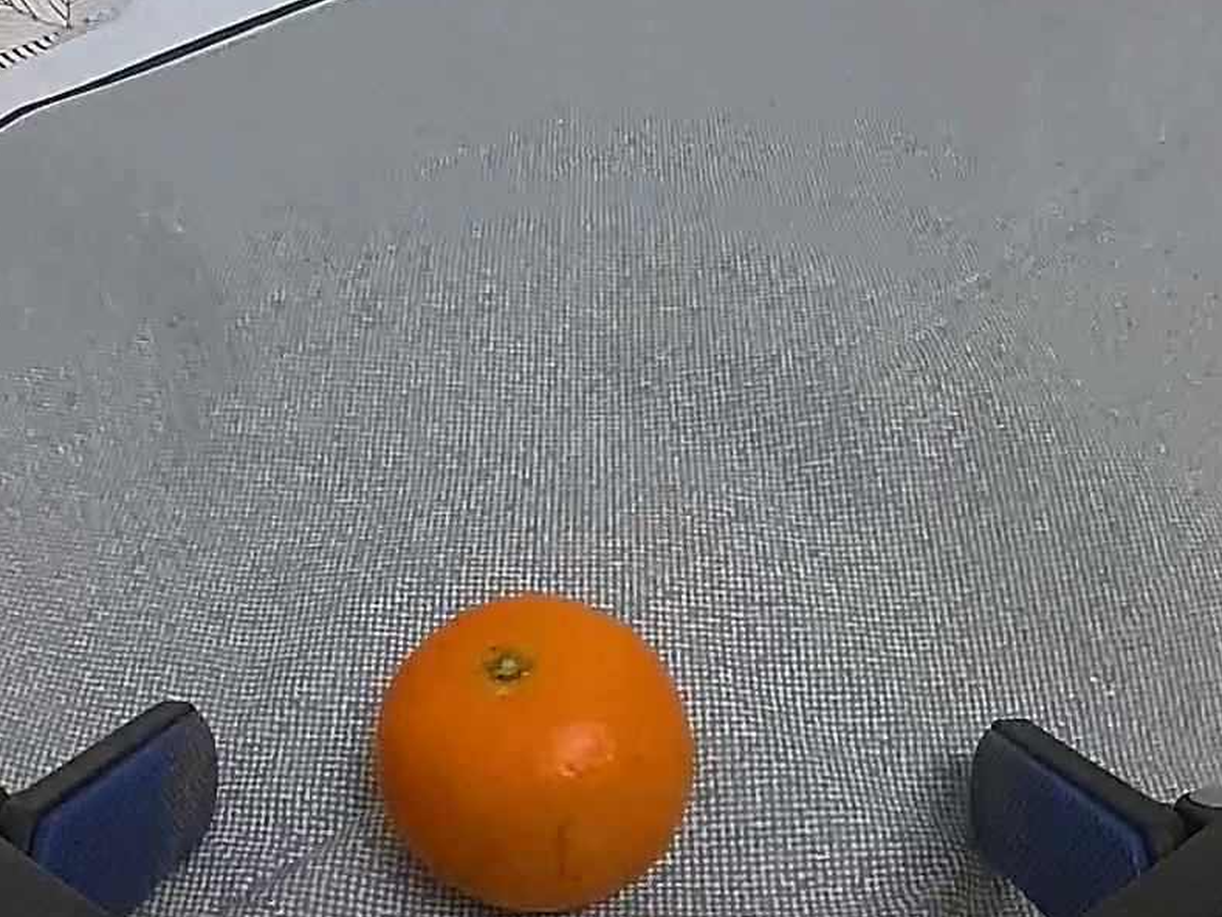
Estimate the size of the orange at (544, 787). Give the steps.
True size ≈ 3.6 cm
Endpoints: (483, 604), (584, 907)
Apparent size = √((584 - 483)² + (907 - 604)²) = 319 px
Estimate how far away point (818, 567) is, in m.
0.159
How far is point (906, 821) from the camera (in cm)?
13.1
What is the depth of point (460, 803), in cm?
11.9
